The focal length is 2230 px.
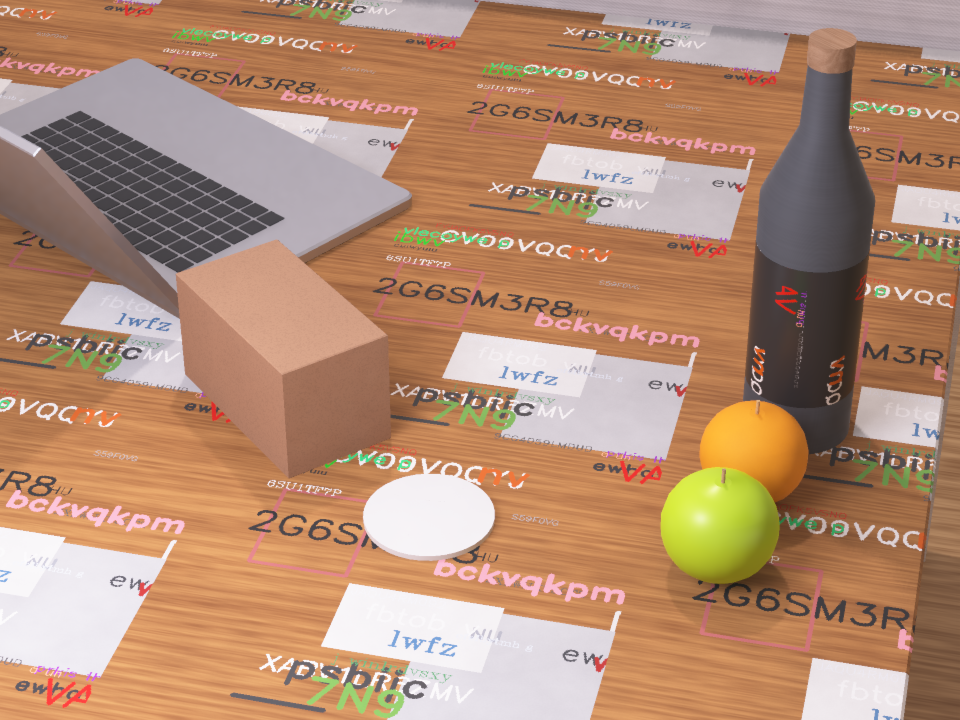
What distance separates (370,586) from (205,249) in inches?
16.45

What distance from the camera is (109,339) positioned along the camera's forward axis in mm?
1666

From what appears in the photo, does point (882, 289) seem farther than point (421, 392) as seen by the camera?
Yes

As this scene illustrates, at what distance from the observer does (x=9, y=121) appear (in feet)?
6.30

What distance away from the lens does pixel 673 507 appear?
55.56 inches

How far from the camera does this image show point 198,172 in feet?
6.06

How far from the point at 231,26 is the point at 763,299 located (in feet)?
2.58

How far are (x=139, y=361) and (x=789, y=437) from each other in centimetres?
49.0

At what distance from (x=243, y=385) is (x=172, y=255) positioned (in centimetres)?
23.6

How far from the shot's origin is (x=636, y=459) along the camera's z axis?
154.3 cm

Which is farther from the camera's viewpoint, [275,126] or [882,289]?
[275,126]

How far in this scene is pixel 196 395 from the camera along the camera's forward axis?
5.271 feet

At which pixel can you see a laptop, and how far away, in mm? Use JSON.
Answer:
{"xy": [174, 180], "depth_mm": 1835}

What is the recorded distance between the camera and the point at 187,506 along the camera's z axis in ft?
4.92

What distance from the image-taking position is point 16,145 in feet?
4.96

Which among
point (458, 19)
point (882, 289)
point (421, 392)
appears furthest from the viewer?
point (458, 19)

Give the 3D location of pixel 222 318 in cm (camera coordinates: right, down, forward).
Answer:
(-17.7, -2.9, 153.1)

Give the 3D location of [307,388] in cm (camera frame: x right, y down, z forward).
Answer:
(-11.6, 1.9, 149.4)

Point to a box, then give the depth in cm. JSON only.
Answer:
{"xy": [285, 357], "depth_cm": 149.1}
